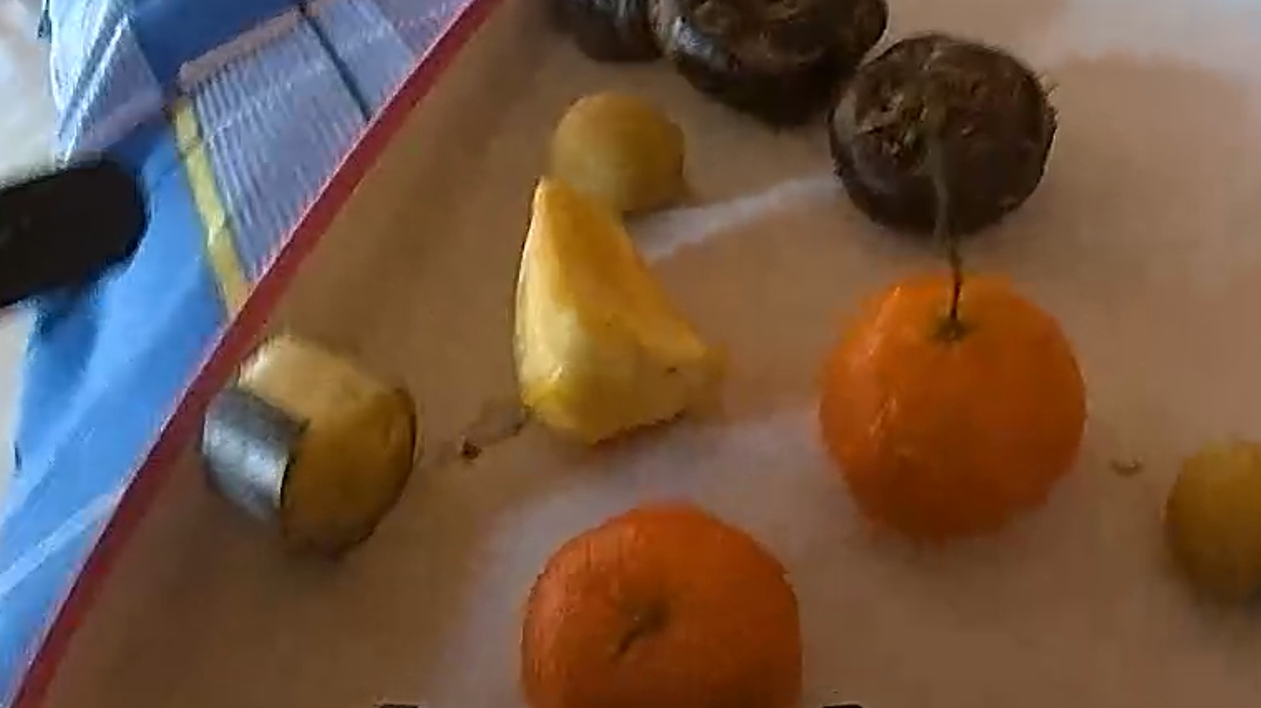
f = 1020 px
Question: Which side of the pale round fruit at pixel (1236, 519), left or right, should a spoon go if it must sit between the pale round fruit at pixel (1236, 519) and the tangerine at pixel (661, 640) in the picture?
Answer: left

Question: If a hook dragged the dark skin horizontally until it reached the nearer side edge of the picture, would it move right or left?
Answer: left

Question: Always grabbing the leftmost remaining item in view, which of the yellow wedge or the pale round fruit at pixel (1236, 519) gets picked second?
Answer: the pale round fruit

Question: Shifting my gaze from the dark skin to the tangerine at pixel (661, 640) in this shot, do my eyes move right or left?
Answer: right

